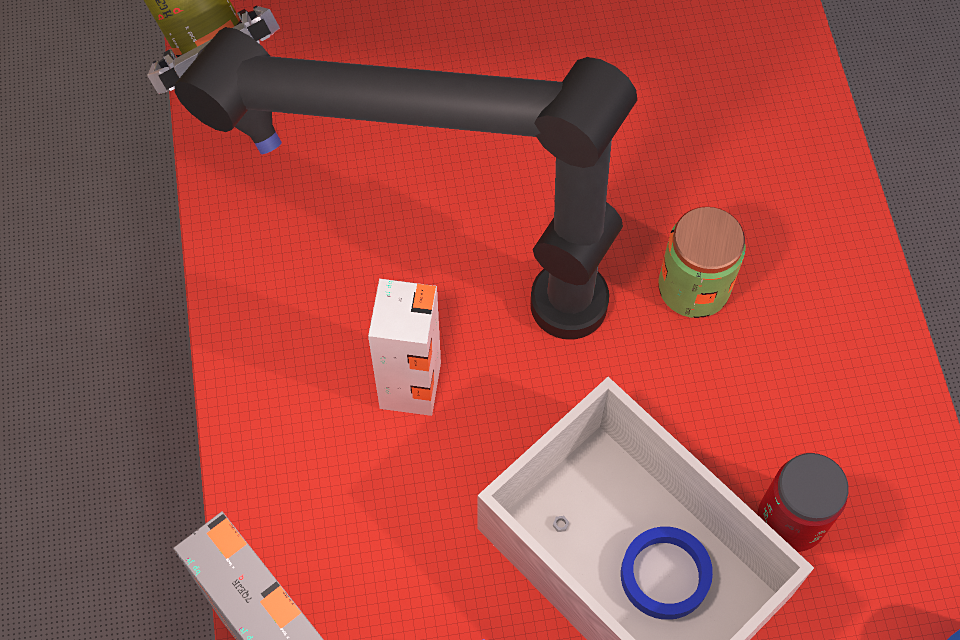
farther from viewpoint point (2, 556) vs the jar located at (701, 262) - point (2, 556)
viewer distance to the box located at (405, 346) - 1.52m
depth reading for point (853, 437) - 1.69m
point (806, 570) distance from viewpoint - 1.50m
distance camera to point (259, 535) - 1.63m
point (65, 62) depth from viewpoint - 2.95m
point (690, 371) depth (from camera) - 1.72m
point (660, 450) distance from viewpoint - 1.59m
